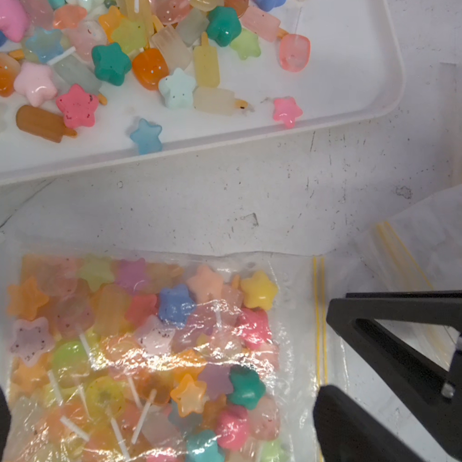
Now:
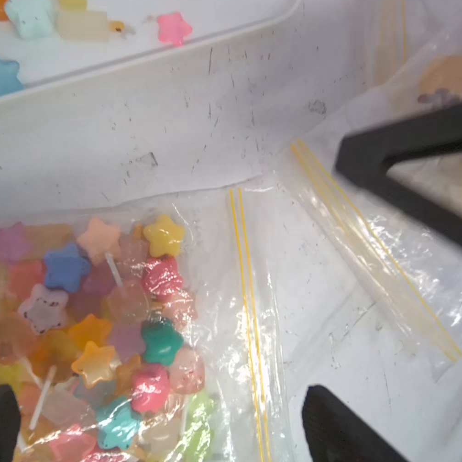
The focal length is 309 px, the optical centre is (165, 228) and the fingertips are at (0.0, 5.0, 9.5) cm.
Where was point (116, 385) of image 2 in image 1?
[203, 418]
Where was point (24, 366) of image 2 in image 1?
[129, 385]
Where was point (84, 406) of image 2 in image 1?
[178, 432]
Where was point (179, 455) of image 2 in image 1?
out of view
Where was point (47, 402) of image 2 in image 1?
[146, 421]
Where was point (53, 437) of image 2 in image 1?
[152, 455]
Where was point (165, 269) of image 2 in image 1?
[256, 320]
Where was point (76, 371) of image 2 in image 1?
[174, 399]
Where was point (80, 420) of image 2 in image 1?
[177, 444]
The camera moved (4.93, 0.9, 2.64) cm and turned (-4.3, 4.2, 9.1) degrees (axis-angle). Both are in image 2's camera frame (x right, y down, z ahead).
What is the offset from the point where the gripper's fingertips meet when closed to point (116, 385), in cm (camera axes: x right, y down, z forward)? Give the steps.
Same point in image 1: (203, 418)
Lens distortion: small
With the camera's turn undone = (203, 418) rotated by (4.3, -4.2, -9.1) degrees = (205, 380)
Parallax in x = 205 - 116 = 89 px
Pixels from centre = 205 - 165 = 40 px
Depth = (focal length * move right - pixels from centre * move ahead) / parallax = (309 * 4.93 - 40 * 2.64) / 89 = (1523.37 - 105.6) / 89 = 1417.77 / 89 = 15.9 cm
Right of the camera ≈ -2.5 cm
Down from the camera ≈ 7.5 cm
Offset = (right, down, depth) - fingertips = (-2.5, 7.5, 15.9) - (0.0, 5.0, 9.5) = (-2.5, 2.5, 6.4) cm
If I closed now, would that point be between the fingertips? no
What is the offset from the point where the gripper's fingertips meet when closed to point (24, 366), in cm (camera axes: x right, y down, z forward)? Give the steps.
Same point in image 1: (129, 385)
Lens distortion: small
With the camera's turn undone = (129, 385) rotated by (4.3, -4.2, -9.1) degrees = (131, 363)
Parallax in x = 131 - 24 = 107 px
Pixels from centre = 131 - 165 = -34 px
Depth = (focal length * move right - pixels from centre * move ahead) / parallax = (309 * 4.93 - (-34) * 2.64) / 107 = (1523.37 - (-89.76)) / 107 = 1613.13 / 107 = 15.1 cm
Right of the camera ≈ -6.9 cm
Down from the camera ≈ 6.2 cm
Offset = (right, down, depth) - fingertips = (-6.9, 6.2, 15.1) - (0.0, 5.0, 9.5) = (-6.9, 1.2, 5.6) cm
If I closed now, would that point be between the fingertips? no
